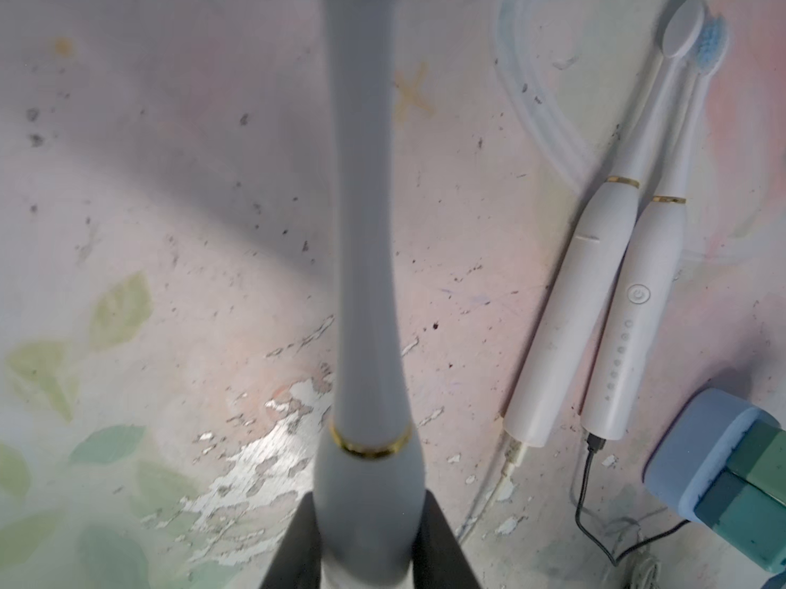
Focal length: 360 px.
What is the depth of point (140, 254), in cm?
12.6
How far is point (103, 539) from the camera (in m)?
0.154
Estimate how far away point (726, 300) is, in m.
0.258
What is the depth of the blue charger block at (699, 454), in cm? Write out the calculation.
Real size ≈ 9.4 cm
Endpoints: (662, 502), (743, 399)
Size in pixels = √((743 − 662)² + (502 − 399)²) = 131 px
Distance from the camera = focal length × real size / size in pixels = 360 × 9.4 / 131 = 25.8 cm
